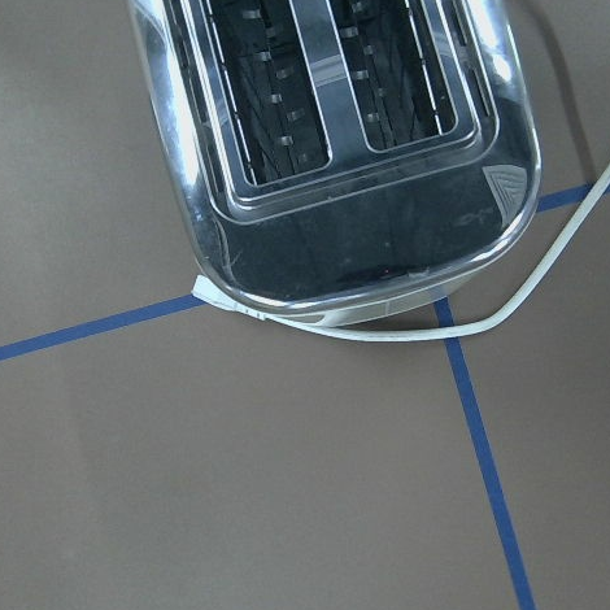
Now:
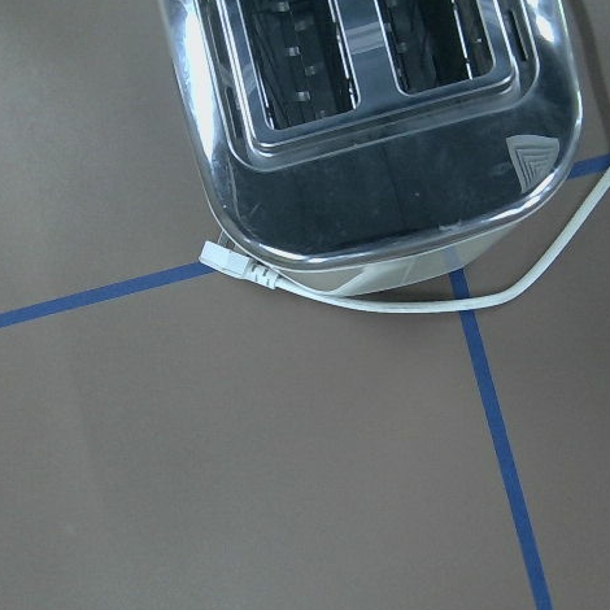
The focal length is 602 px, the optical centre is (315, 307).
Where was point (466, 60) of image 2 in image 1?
[435, 112]
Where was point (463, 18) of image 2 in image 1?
[431, 73]
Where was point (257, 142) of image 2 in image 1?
[237, 196]
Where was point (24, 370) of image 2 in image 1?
[24, 401]
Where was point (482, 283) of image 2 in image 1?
[465, 311]
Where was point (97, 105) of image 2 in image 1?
[93, 144]
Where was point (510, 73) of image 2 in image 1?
[473, 128]
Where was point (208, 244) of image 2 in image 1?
[200, 278]
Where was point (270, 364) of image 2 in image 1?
[262, 391]
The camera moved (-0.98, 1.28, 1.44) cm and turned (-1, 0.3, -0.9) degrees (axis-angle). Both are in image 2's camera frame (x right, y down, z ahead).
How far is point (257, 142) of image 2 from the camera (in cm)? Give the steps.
Same point in image 1: (237, 196)
Lens distortion: small
Without the rotation = (237, 196) rotated by (1, -0.3, 0.9) degrees = (235, 184)
Disparity in y = 184 - 142 = 42 px
Pixels from centre = 184 - 307 = -123 px
Depth = (focal length · move down - pixels from centre · move ahead) / disparity = (602 · 1.28 - (-123) · 1.44) / 42 = (770.56 - (-177.12)) / 42 = 947.68 / 42 = 22.6 cm
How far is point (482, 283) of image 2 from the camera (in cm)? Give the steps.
Same point in image 1: (465, 311)
Lens distortion: small
Without the rotation = (465, 311) rotated by (1, -0.3, 0.9) degrees = (462, 303)
Disparity in x = 462 - 482 = -20 px
Pixels from centre = 462 - 315 = 147 px
Depth = (focal length · move right - pixels from centre · move ahead) / disparity = (602 · (-0.98) - 147 · 1.44) / (-20) = (-589.96 - 211.68) / (-20) = -801.64 / (-20) = 40.1 cm
